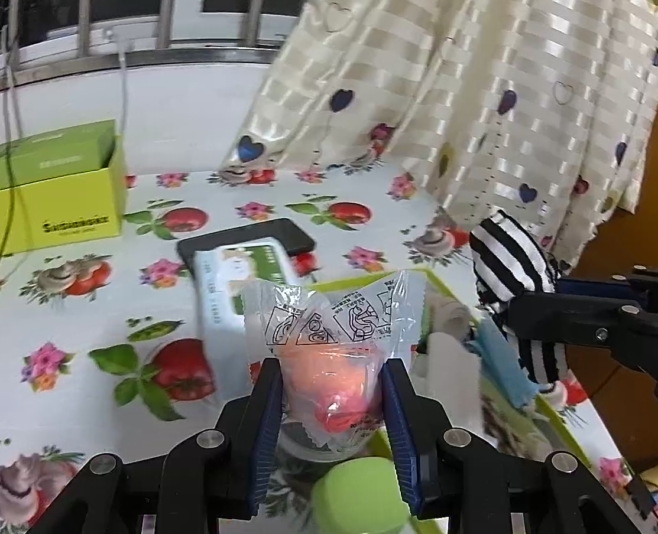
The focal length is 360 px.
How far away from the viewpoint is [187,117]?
52.5 cm

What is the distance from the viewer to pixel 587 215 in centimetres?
76.0

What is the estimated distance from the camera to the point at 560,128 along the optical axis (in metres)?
0.640

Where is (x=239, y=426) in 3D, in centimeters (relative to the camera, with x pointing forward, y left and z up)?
(8.3, 2.3, -4.0)

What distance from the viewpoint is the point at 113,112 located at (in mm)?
472

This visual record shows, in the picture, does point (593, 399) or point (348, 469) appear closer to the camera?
point (348, 469)

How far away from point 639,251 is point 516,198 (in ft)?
1.326

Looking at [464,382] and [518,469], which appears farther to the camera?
[464,382]

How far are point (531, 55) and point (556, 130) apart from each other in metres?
0.177

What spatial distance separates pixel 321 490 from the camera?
0.174 metres

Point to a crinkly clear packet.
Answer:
[331,347]

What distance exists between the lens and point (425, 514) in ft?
0.209

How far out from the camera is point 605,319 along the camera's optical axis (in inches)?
3.90

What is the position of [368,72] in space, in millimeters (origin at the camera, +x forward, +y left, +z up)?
(502, -60, 301)

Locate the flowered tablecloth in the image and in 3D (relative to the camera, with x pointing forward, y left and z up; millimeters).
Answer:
(35,354), at (251, 275, -80)

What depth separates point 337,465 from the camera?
18.3 cm

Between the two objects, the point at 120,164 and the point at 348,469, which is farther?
the point at 120,164

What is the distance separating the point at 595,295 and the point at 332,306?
4.23 inches

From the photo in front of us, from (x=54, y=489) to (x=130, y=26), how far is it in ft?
2.107
